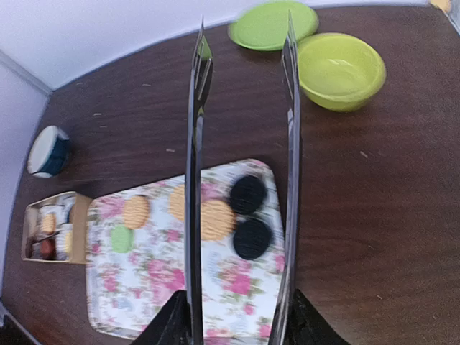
[request] Which side of the image centre is crowded by the light green cookie, left or right?
[reply] left
[request] Would nudging the light green cookie a little to the right in the camera's view make the gap between the light green cookie and the gripper smaller or larger?
[reply] smaller
